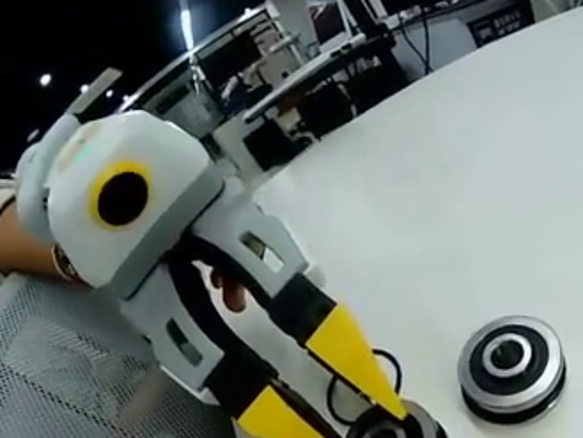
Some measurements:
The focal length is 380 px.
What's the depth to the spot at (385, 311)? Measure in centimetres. 20.3
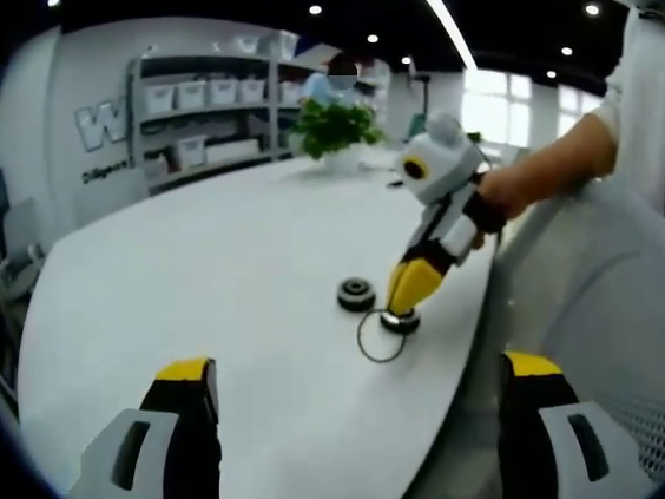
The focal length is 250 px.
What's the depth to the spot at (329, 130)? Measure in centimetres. 84.7
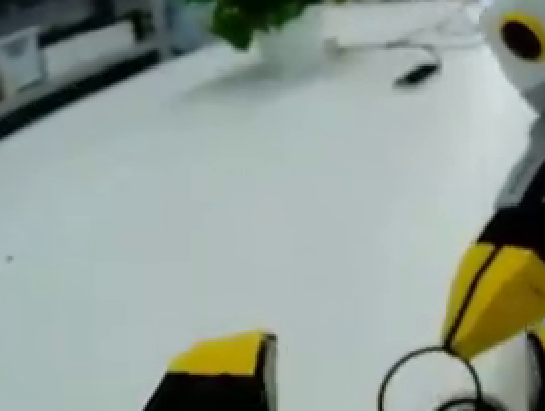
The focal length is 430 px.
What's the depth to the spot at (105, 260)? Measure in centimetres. 37.6
